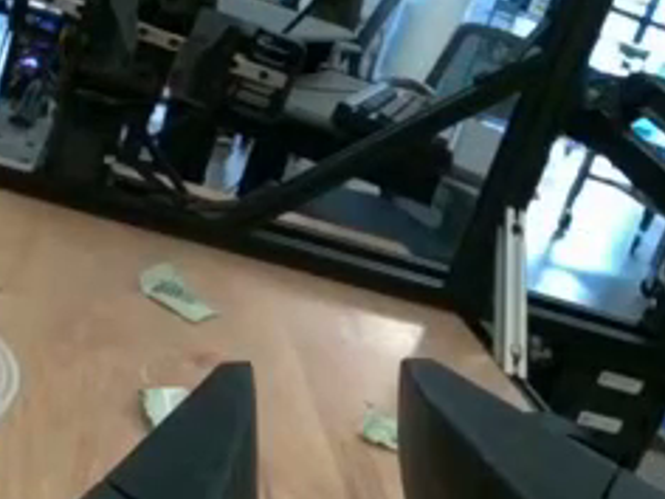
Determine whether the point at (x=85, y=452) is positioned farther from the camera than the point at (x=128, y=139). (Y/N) N.
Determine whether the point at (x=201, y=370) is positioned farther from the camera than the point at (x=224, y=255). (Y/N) N.
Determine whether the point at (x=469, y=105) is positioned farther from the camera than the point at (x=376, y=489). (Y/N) Y.
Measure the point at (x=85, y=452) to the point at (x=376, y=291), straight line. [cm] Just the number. 43.5
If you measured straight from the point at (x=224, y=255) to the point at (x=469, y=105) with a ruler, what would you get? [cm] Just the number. 24.8
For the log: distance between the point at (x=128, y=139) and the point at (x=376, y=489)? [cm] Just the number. 39.8
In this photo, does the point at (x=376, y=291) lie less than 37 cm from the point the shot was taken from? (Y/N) N.
